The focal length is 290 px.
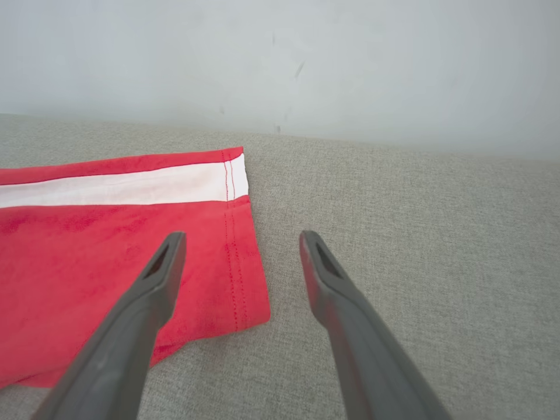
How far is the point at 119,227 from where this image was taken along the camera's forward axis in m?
0.182

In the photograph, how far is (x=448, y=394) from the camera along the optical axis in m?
0.138

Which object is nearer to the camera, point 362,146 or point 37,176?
point 37,176

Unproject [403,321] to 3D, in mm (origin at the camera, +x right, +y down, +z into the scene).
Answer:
(66, 59, 159)

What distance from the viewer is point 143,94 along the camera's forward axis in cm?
43.6

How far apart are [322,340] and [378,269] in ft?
0.184

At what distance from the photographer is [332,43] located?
328 millimetres

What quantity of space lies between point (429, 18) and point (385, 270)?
26.8 centimetres

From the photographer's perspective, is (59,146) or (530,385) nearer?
(530,385)

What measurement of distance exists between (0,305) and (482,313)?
269 mm

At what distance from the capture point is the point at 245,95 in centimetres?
40.2

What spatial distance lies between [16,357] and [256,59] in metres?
0.368

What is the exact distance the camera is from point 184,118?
1.490ft

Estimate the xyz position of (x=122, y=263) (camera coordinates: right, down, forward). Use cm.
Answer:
(-9.6, 3.3, 16.5)

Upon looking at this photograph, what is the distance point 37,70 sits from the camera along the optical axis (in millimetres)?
445

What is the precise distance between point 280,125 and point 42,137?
0.981ft

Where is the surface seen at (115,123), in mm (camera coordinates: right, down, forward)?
(-185, -97, 302)

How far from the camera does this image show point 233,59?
365 millimetres

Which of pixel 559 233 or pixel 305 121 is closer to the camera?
pixel 559 233

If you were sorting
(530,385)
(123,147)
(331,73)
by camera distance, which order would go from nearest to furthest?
(530,385)
(123,147)
(331,73)

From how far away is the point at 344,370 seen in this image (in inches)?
2.69

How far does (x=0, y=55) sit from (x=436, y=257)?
27.90 inches

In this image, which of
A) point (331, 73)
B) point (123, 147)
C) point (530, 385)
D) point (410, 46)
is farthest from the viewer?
point (331, 73)
